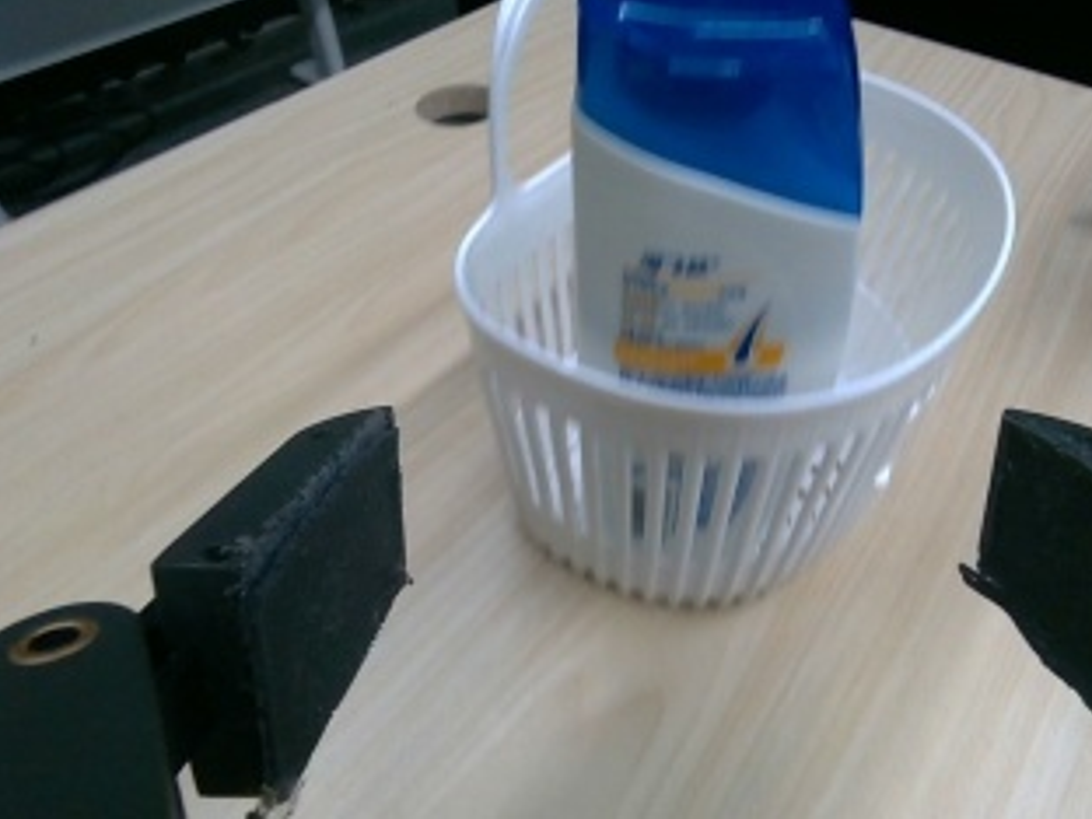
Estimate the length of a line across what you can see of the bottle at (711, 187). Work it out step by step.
Real span ≈ 5.3 cm
Edge pixels: (575, 187), (862, 187)
Span in pixels = 862 − 575 = 287 px
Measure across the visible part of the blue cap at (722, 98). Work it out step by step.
Real span ≈ 4.8 cm
Edge pixels: (579, 98), (859, 98)
Span in pixels = 859 − 579 = 280 px
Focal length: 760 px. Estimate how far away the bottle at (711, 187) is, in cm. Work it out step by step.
Depth = focal length × real span / span in pixels = 760 × 5.3 / 287 = 14.0 cm
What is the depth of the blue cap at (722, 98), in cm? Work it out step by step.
Depth = focal length × real span / span in pixels = 760 × 4.8 / 280 = 13.0 cm
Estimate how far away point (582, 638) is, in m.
0.223
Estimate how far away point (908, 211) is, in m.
0.246
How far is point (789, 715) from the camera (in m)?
0.210
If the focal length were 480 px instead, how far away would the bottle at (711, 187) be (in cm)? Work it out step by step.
Depth = focal length × real span / span in pixels = 480 × 5.3 / 287 = 8.9 cm
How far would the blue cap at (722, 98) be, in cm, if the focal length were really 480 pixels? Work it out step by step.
Depth = focal length × real span / span in pixels = 480 × 4.8 / 280 = 8.2 cm
